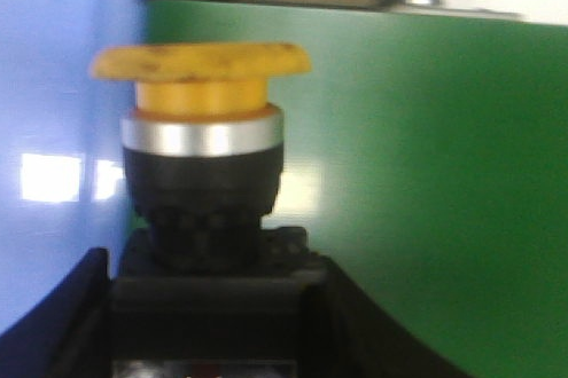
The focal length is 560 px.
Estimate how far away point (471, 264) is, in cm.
20.1
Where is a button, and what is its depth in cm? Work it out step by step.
Location: (201, 146)
Edge pixels: (201, 44), (201, 273)
Apparent size = 273 - 44 = 229 px
Physical size ~ 4.1 cm
Depth = focal length * physical size / apparent size = 560 * 4.1 / 229 = 10.0 cm
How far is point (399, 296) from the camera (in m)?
0.20
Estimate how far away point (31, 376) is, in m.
0.07
